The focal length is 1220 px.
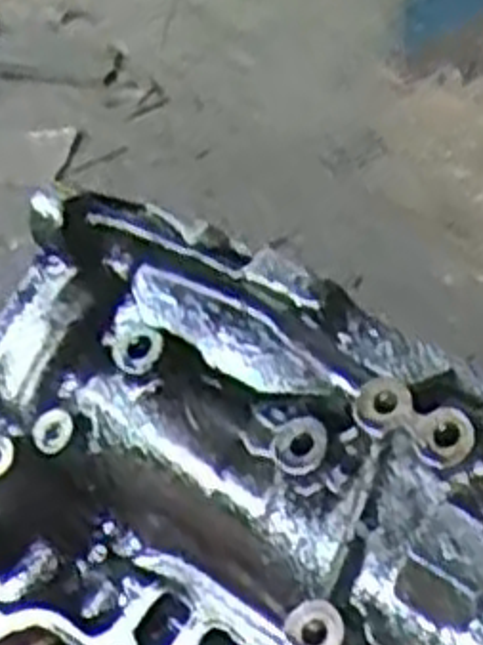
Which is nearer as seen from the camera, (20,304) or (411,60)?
(20,304)

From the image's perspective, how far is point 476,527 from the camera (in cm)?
41.5

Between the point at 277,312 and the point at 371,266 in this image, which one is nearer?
the point at 277,312

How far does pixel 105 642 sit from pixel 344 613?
0.518 feet

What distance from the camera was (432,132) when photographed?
4.210ft

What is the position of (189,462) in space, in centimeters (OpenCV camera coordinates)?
(-2.1, 5.7, 50.0)

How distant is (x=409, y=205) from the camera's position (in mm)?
1220

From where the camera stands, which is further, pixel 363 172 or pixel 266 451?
pixel 363 172

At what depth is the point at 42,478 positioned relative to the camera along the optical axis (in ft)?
1.79

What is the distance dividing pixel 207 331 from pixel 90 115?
0.93m

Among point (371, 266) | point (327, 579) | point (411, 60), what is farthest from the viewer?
point (411, 60)

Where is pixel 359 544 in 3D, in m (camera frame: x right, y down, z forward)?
(0.043, 0.082, 0.443)

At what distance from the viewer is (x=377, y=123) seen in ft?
4.31

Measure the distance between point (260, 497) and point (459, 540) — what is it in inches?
3.49

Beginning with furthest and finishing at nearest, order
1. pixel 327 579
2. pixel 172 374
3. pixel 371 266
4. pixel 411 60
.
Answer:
pixel 411 60 → pixel 371 266 → pixel 172 374 → pixel 327 579

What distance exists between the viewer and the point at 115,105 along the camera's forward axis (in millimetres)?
1436

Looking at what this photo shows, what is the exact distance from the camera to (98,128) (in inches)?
56.72

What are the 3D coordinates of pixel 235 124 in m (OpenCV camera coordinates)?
(-0.005, -0.228, 1.461)

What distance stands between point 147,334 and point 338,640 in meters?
0.16

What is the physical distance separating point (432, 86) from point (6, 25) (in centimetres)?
52.8

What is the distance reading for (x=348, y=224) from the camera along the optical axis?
1.21 m

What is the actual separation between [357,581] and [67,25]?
127.5cm

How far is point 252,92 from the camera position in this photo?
1.45 m
